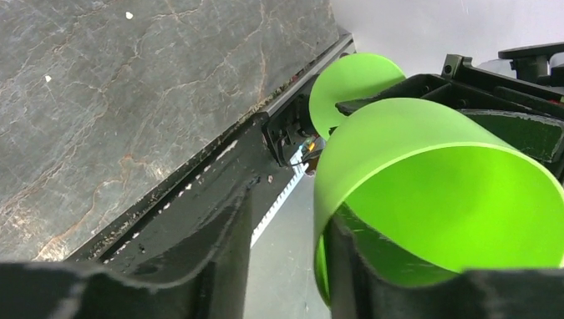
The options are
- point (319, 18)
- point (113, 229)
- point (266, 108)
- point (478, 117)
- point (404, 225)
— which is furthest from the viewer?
point (319, 18)

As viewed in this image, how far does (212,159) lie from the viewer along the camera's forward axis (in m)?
0.416

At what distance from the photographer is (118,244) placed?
0.318 metres

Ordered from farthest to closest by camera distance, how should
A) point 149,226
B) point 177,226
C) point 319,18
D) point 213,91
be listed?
point 319,18
point 213,91
point 177,226
point 149,226

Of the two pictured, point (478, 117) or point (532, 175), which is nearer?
point (532, 175)

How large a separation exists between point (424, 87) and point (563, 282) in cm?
23.2

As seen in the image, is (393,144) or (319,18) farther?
(319,18)

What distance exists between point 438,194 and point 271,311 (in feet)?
1.293

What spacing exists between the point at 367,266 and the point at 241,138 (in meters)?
0.397

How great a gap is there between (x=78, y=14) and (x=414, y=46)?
0.630 meters

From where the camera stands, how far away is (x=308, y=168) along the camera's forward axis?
597 mm

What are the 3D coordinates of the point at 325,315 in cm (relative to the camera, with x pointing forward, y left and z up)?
(9.4, -1.1, -4.0)

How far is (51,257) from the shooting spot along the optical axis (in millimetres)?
273

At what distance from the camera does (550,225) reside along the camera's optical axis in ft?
0.386

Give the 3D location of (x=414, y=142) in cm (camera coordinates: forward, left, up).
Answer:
(10.6, -3.9, 0.5)

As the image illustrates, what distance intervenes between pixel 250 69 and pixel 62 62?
9.41 inches

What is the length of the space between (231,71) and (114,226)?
227 mm

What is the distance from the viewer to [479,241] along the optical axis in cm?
14.6

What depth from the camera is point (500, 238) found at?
13.9cm

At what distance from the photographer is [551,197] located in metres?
0.113

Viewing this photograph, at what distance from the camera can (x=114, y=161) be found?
1.036 feet

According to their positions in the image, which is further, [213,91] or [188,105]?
[213,91]

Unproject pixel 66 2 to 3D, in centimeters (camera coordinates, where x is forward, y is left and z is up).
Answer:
(28.4, 17.0, 12.4)
